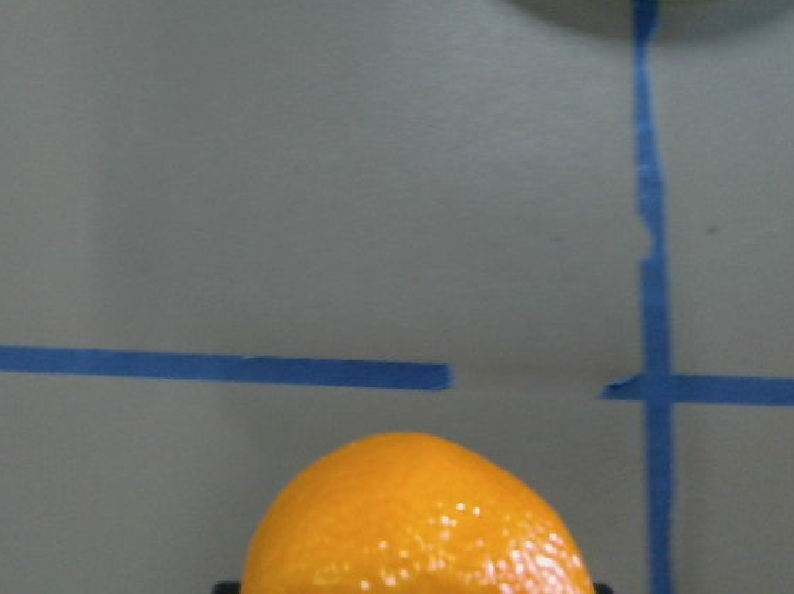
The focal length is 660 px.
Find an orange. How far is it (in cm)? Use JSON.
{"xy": [401, 512], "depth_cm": 14.7}
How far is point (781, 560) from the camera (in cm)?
22.4
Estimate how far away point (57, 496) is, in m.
0.246
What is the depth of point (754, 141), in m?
0.244
